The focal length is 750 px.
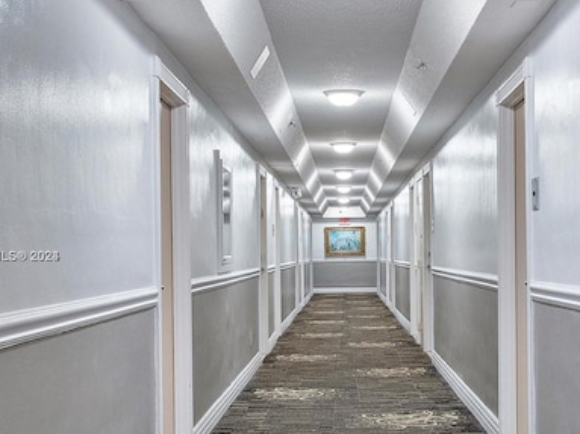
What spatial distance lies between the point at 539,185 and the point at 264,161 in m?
5.75

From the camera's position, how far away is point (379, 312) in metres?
15.4

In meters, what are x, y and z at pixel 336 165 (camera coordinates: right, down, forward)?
(0.79, -0.85, 12.45)

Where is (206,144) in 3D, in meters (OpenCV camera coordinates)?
(-0.59, -0.52, 5.48)

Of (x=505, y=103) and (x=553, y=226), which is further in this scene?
(x=505, y=103)

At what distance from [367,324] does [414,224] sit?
284 cm

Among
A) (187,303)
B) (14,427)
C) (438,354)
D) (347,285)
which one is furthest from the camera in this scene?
(347,285)

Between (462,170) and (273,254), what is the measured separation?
4631 mm

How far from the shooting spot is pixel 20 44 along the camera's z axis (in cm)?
232

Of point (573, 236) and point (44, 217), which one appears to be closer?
point (44, 217)

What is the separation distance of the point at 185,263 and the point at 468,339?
2.62 meters

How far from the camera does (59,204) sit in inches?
103

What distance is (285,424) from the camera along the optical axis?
215 inches

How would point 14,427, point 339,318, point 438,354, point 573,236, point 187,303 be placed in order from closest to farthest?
point 14,427, point 573,236, point 187,303, point 438,354, point 339,318

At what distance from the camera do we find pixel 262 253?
31.0 feet

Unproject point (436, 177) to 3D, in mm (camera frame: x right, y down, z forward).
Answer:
(1602, -429, 8096)

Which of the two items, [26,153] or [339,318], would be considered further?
[339,318]

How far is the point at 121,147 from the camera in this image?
336 centimetres

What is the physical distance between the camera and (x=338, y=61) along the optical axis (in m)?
5.92

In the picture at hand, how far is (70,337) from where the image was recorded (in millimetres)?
2680

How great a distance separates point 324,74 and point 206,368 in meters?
2.64

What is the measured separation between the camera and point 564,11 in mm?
3370

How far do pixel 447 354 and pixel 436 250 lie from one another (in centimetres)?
131
